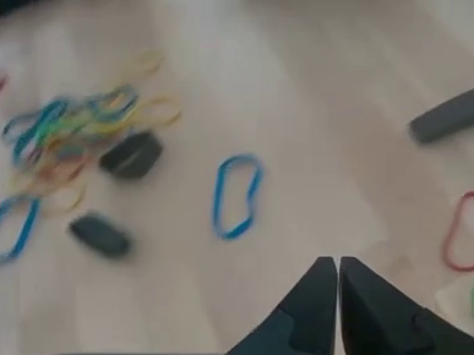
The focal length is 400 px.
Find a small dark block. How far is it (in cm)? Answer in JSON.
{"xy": [462, 112], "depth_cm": 29.1}
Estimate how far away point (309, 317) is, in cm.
7.3
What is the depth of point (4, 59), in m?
0.45
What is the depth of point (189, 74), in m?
0.39
